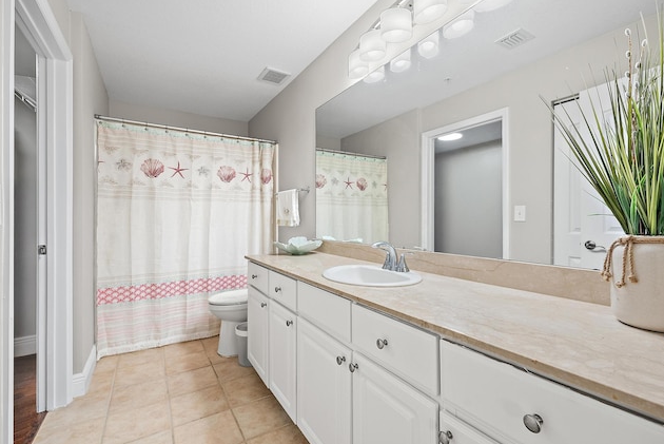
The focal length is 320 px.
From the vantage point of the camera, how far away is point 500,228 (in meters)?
1.26

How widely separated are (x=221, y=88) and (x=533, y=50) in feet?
8.57

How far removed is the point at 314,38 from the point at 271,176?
1310 millimetres

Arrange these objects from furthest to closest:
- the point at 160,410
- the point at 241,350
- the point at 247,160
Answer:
the point at 247,160 > the point at 241,350 > the point at 160,410

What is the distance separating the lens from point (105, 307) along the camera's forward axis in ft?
8.12

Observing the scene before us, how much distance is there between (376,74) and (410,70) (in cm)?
27

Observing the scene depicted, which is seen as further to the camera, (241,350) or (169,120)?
(169,120)

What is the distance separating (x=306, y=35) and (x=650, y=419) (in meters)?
2.40

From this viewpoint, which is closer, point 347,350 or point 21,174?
point 347,350

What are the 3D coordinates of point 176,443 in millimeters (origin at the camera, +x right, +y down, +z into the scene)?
(-731, 1041, 1517)

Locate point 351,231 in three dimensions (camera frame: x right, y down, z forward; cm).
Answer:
(13, 6, 219)

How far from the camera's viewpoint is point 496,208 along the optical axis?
127 centimetres

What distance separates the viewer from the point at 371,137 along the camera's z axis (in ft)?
6.48

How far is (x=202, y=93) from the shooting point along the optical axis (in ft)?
10.1

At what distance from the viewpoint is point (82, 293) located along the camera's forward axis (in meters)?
1.95

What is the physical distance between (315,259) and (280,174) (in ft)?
4.29

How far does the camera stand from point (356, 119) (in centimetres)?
209

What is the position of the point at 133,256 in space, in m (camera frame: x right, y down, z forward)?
(-1.58, 0.28, 2.56)

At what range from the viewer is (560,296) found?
1063 mm

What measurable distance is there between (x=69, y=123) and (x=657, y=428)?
2.49 meters

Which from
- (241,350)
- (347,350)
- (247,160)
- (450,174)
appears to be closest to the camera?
(347,350)

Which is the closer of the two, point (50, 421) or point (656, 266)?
point (656, 266)

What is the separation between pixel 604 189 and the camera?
32.7 inches
